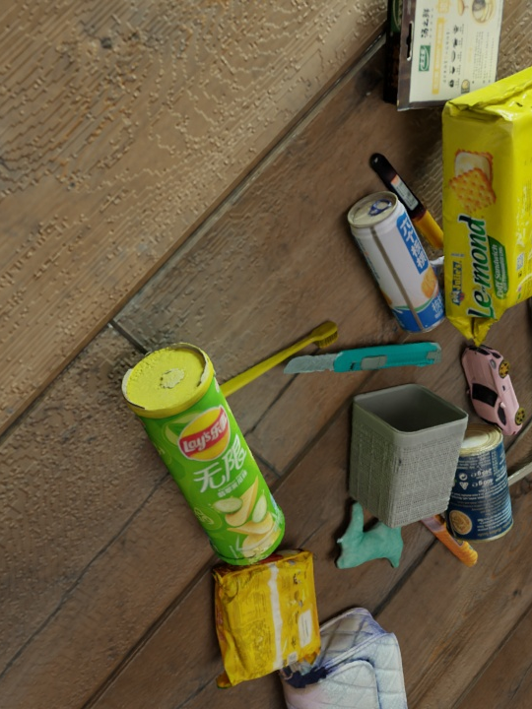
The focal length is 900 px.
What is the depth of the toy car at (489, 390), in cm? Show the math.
Edges: (478, 346), (506, 435)
Real span across the view ≈ 10.1 cm
Span in pixels = √((506 − 478)² + (435 − 346)²) = 93 px
Depth = focal length × real span ÷ span in pixels = 900 × 10.1 ÷ 93 = 97.7 cm
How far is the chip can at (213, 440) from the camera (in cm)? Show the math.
Edges: (149, 352), (268, 556)
Real span across the view ≈ 20.0 cm
Span in pixels = √((268 − 149)² + (556 − 352)²) = 236 px
Depth = focal length × real span ÷ span in pixels = 900 × 20.0 ÷ 236 = 76.3 cm
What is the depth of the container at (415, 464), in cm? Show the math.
Edges: (407, 383), (407, 524)
Real span across the view ≈ 14.2 cm
Span in pixels = 524 − 383 = 141 px
Depth = focal length × real span ÷ span in pixels = 900 × 14.2 ÷ 141 = 90.6 cm
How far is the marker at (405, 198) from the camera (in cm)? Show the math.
Edges: (372, 154), (443, 248)
Real span across the view ≈ 11.1 cm
Span in pixels = √((443 − 372)² + (248 − 154)²) = 118 px
Depth = focal length × real span ÷ span in pixels = 900 × 11.1 ÷ 118 = 84.7 cm
